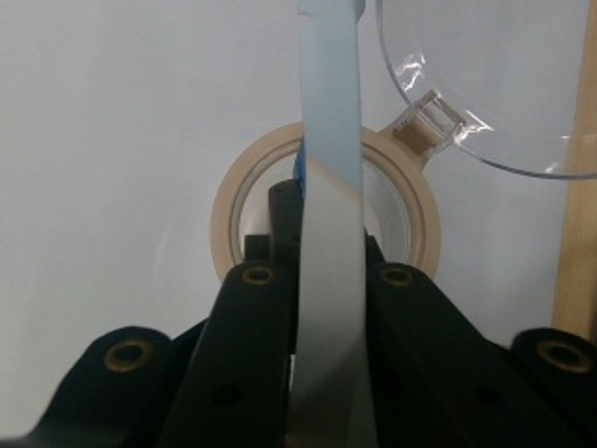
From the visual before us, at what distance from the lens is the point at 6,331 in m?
0.21

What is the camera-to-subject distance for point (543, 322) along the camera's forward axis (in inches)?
9.58

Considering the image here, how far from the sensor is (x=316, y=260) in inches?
3.06

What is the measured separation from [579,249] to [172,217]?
0.24 m

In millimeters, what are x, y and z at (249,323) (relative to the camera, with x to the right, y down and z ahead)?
(-8, 16, 66)

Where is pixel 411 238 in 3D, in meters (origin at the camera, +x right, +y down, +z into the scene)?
(0.040, 0.005, 0.146)

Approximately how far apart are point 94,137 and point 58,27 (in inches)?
2.80

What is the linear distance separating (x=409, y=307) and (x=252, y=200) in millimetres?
81

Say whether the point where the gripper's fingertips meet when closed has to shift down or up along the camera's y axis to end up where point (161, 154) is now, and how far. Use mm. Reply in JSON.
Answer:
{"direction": "up", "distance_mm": 36}

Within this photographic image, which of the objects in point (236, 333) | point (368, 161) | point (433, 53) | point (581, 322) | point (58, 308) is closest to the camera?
point (236, 333)

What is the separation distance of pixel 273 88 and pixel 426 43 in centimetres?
13.4

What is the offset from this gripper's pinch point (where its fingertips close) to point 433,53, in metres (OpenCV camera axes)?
(0.041, -0.046, 0.014)

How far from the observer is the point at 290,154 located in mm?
143

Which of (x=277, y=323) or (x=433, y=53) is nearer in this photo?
(x=277, y=323)

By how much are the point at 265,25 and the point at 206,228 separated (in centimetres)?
12.9

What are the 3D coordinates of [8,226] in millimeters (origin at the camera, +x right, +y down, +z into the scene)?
(-160, 2, 214)

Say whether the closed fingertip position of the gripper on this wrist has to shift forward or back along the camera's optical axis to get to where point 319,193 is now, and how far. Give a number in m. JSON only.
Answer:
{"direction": "back", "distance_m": 0.027}

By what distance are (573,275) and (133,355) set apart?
0.879 feet

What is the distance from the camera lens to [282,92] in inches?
9.49

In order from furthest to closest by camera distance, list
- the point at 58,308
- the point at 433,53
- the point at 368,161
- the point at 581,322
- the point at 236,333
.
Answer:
the point at 581,322
the point at 58,308
the point at 368,161
the point at 433,53
the point at 236,333

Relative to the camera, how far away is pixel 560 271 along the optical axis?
248mm

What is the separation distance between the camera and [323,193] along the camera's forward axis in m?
0.08

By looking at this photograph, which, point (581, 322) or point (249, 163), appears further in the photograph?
point (581, 322)

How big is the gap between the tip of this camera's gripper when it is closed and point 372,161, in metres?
0.05

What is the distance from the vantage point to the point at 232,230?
0.445ft

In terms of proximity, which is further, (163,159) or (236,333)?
(163,159)

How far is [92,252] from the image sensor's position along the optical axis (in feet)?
0.71
